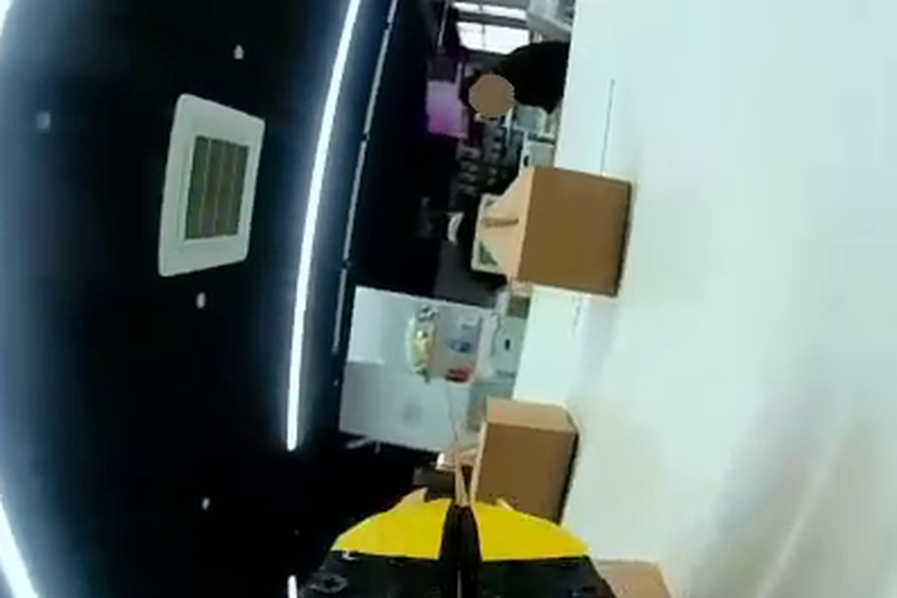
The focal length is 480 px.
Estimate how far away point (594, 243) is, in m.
0.373
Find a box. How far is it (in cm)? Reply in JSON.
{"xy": [553, 232], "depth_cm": 37.4}
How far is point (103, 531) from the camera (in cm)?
174.9
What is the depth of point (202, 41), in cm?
207.0
